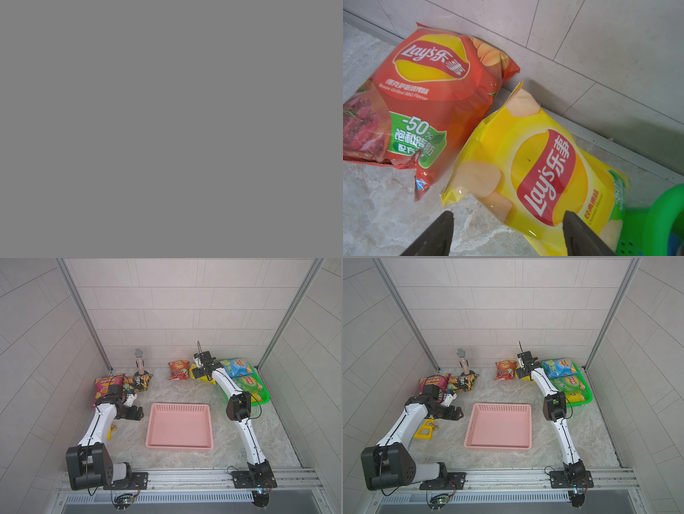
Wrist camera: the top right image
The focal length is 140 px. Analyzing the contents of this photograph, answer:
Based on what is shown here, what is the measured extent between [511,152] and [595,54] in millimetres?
123

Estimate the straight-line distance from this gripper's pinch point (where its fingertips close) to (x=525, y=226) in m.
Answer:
0.037

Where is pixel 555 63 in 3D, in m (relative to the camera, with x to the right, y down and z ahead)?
(0.050, -0.070, 0.173)

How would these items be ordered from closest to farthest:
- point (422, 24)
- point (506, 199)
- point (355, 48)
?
point (506, 199) < point (422, 24) < point (355, 48)

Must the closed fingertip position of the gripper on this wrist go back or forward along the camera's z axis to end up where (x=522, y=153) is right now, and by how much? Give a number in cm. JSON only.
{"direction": "forward", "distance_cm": 4.5}

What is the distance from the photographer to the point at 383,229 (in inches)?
6.66

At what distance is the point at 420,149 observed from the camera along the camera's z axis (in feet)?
0.409

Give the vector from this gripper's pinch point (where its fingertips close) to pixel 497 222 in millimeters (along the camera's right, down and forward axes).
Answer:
(-19, 66, 96)

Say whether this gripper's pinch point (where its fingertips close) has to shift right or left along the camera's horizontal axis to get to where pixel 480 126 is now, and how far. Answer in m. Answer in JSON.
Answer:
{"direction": "left", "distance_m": 0.031}

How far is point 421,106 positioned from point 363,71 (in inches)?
7.72

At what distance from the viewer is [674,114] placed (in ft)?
0.572

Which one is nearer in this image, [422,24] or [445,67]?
[445,67]

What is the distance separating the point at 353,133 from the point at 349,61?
0.199 m

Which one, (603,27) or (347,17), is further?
(347,17)

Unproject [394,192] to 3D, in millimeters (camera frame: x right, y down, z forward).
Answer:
(-159, 81, 183)

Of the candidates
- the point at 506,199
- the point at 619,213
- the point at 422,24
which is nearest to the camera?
the point at 506,199

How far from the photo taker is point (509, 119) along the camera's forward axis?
148 mm

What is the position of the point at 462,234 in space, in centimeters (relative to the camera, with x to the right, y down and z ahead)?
(-6.6, 13.0, 17.9)

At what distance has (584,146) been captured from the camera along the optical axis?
0.786 feet

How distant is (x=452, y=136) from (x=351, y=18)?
1.012 feet

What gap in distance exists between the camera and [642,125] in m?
0.207

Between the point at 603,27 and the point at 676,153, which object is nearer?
the point at 603,27

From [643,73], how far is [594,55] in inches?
2.00

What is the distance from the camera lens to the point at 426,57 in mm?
158

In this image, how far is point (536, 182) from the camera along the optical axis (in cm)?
13.1

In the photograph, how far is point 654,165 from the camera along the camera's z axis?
0.247 m

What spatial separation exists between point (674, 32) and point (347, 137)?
0.906ft
